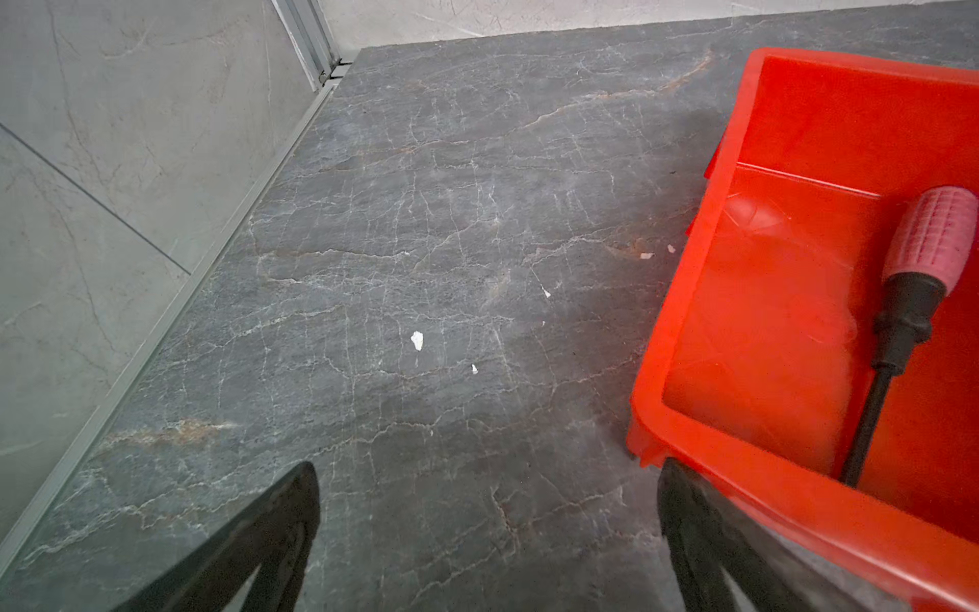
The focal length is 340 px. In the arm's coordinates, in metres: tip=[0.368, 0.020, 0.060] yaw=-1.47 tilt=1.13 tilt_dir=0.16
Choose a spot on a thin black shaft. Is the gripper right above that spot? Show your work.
Thin black shaft: pixel (882, 379)
Where the gripper would land: (501, 519)
Gap right in the image ≈ 0.152 m
Gap up in the image ≈ 0.039 m
Image right, in the arm's axes = (cos(yaw), sin(yaw)) = (cos(-1.47), sin(-1.47)) = (0.101, -0.995)
Image up, in the arm's axes = (-sin(yaw), cos(yaw)) = (0.995, 0.101)
Move = gap right × image right + gap up × image up = 0.152 × (0.101, -0.995) + 0.039 × (0.995, 0.101) = (0.054, -0.147) m
Target = tip + move = (0.368, 0.020) + (0.054, -0.147) = (0.422, -0.127) m
Distance to move = √(0.054² + (-0.147)²) = 0.157 m
Lined up (within 0.02 m)? 0.157 ≥ 0.02, so no
